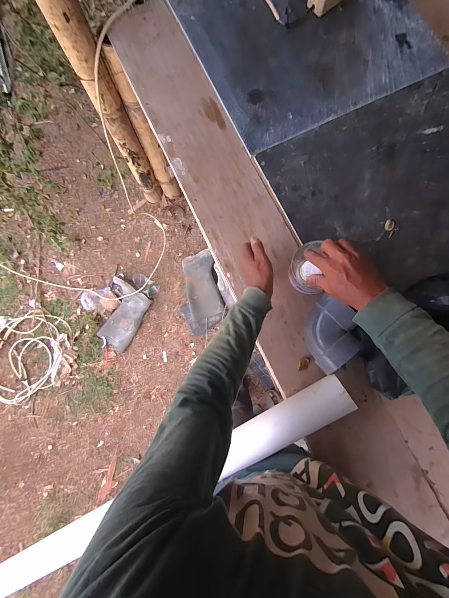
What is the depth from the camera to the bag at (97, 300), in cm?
144.9
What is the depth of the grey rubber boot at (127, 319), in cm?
142.5
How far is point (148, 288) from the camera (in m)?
1.395
